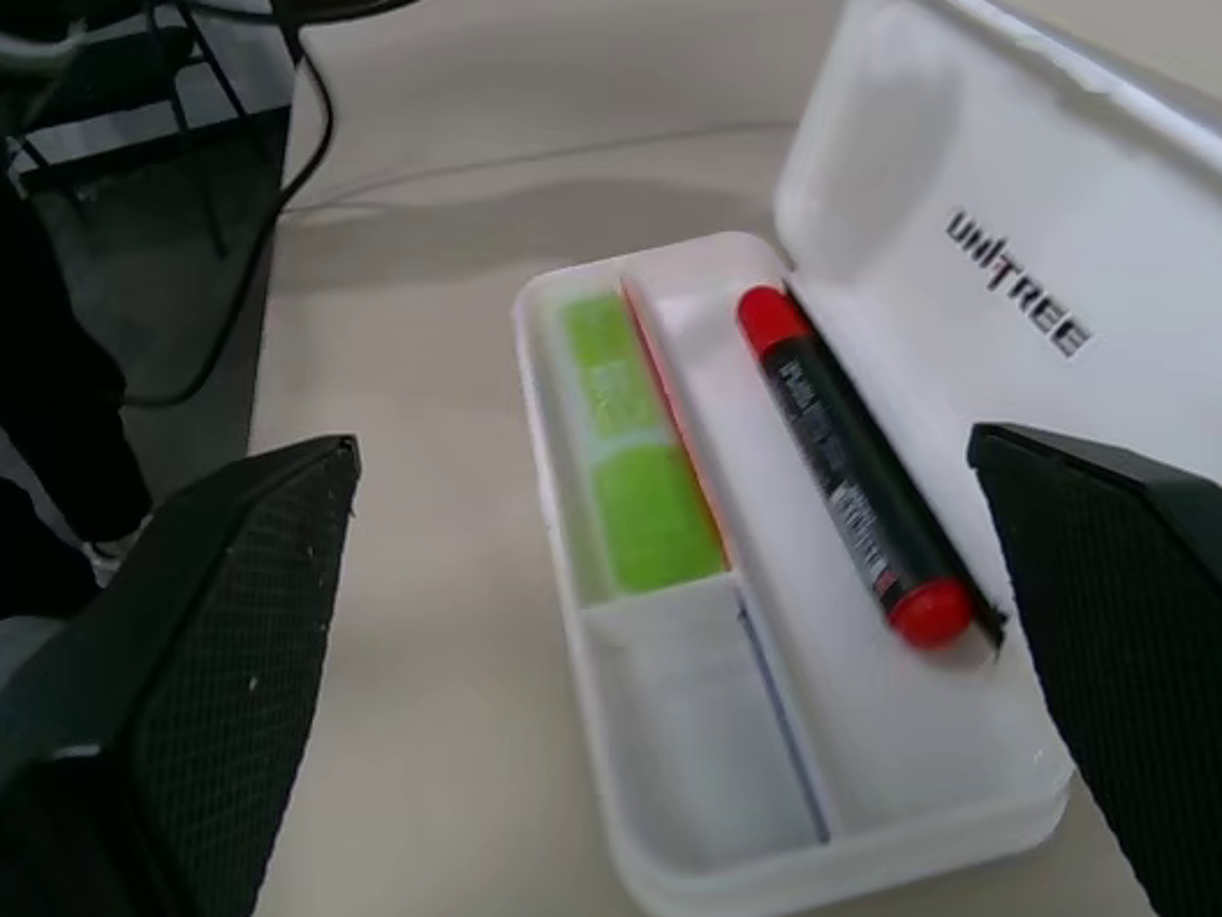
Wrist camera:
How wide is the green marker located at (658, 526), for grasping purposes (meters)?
Around 0.026 m, I'd say.
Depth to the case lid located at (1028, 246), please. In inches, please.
The camera is 7.7 in from the case lid located at (1028, 246).
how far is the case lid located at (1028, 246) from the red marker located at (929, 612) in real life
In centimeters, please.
Estimated: 8.1 cm.
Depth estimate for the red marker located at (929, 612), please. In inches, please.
Looks like 7.4 in.
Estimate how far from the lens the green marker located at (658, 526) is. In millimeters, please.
The green marker located at (658, 526) sits about 215 mm away.
